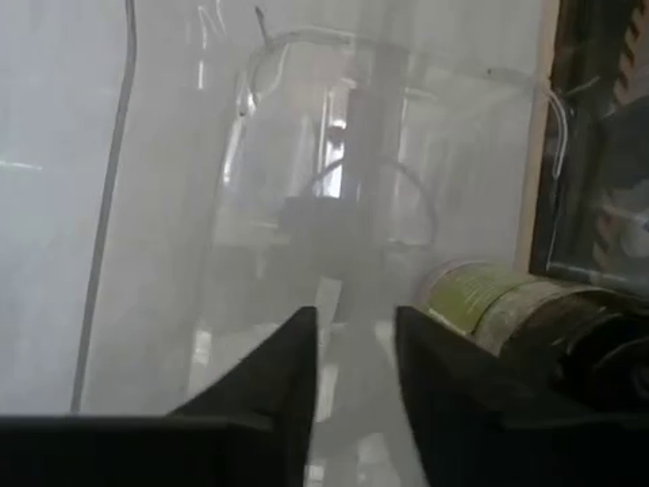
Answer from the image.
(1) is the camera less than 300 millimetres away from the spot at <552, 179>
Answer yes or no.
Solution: yes
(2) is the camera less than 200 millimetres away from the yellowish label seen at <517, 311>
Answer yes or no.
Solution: yes
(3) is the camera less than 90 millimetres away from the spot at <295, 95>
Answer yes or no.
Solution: no
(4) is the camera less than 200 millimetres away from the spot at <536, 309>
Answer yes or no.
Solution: yes
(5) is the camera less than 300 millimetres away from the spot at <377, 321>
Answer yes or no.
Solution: yes
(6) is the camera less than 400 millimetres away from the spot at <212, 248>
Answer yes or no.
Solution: yes
